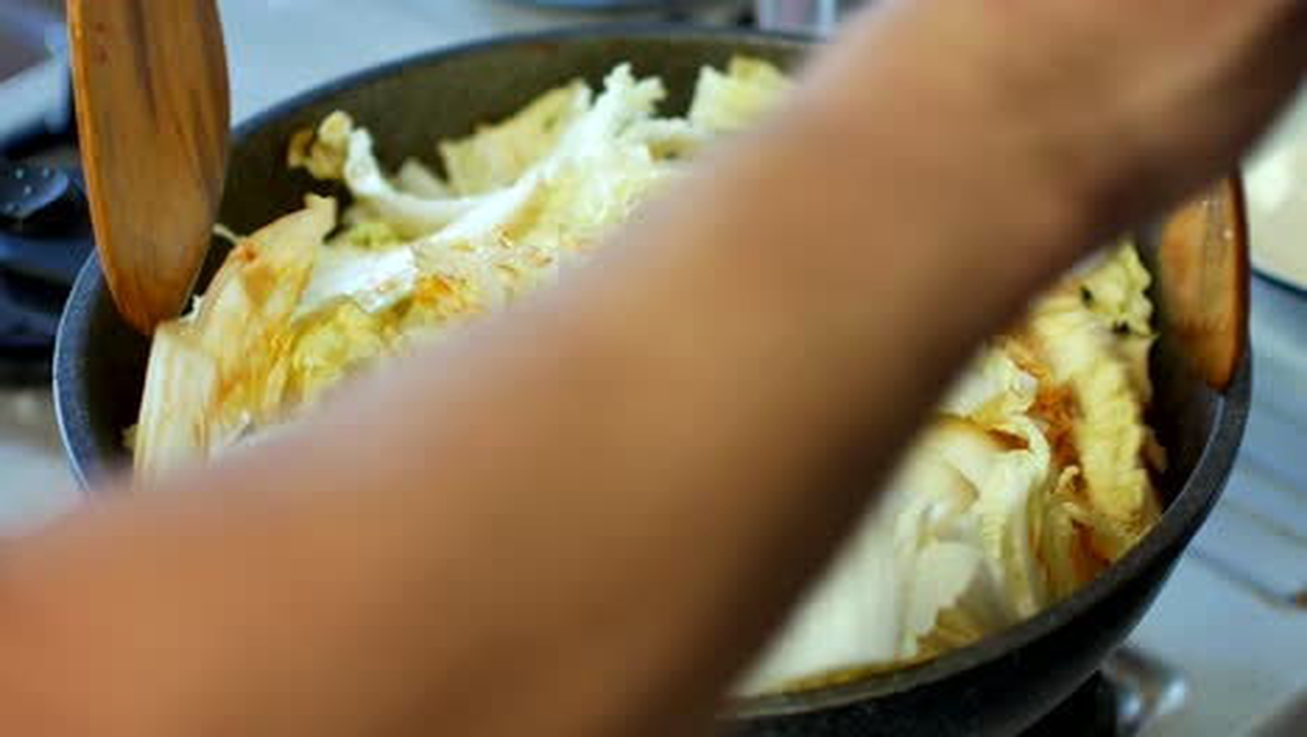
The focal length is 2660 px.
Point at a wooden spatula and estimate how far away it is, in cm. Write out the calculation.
Location: (1210, 280)
Edges: (1207, 194), (1216, 389)
Apparent size = sqrt((1216 - 1207)**2 + (389 - 194)**2) = 195 px
Physical size ~ 5.0 cm
Distance from the camera = focal length * physical size / apparent size = 2660 * 5.0 / 195 = 68.2 cm
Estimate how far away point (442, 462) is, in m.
0.42
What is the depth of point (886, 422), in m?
0.43
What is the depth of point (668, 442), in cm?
42.1
